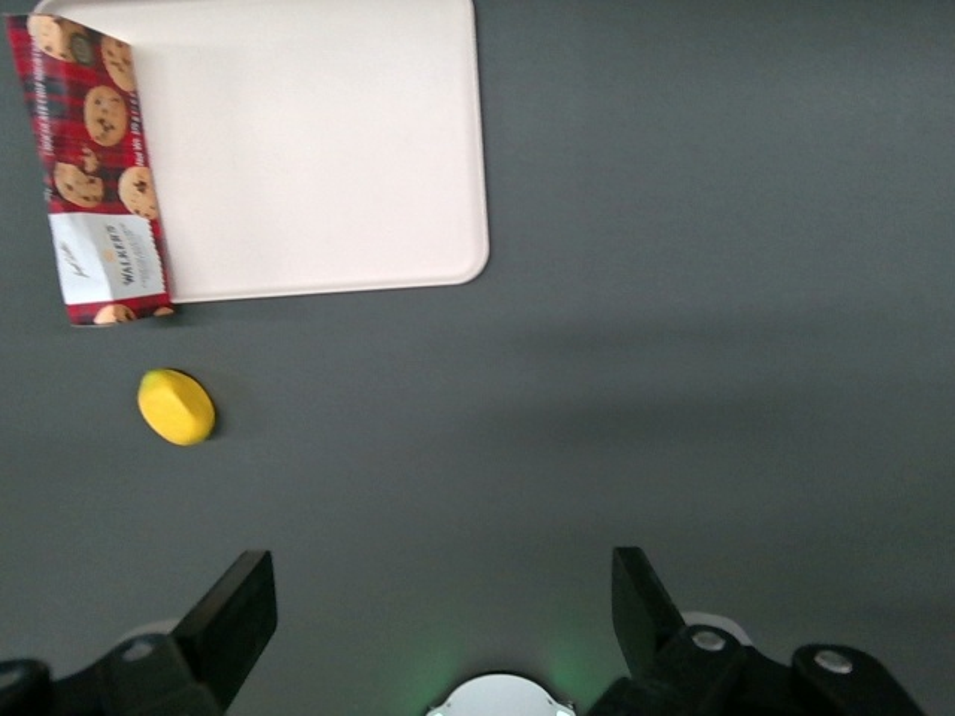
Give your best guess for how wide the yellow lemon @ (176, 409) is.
7.8 cm.

